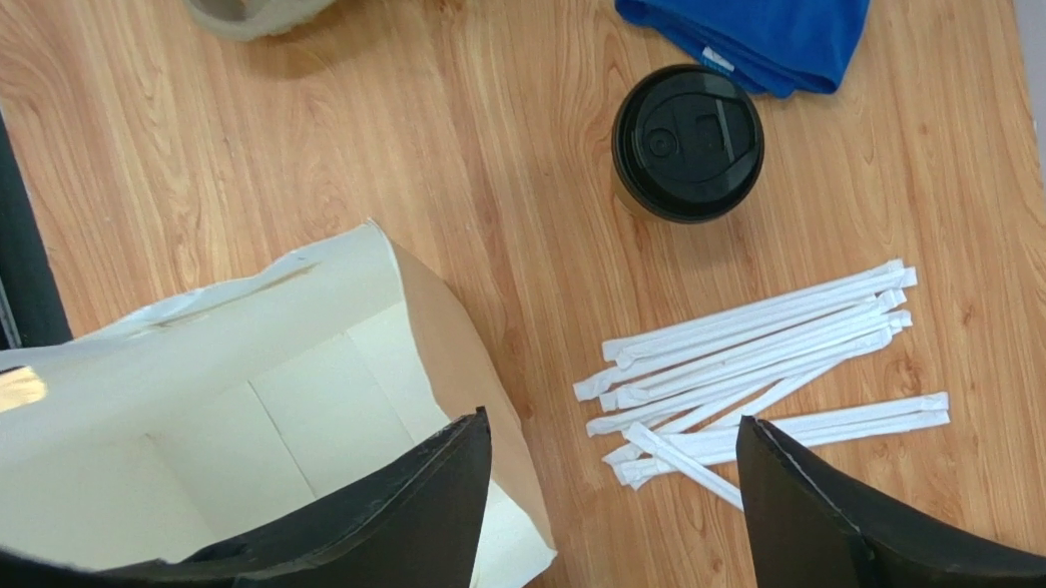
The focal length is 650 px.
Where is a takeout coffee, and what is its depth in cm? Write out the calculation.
Location: (687, 142)
Edges: (688, 64), (688, 222)
Size in pixels = 222 - 64 = 158 px
Physical size: about 8.6 cm
Depth = focal length * physical size / size in pixels = 650 * 8.6 / 158 = 35.4 cm
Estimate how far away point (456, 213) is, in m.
0.437
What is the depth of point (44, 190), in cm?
39.1
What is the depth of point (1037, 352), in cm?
52.7
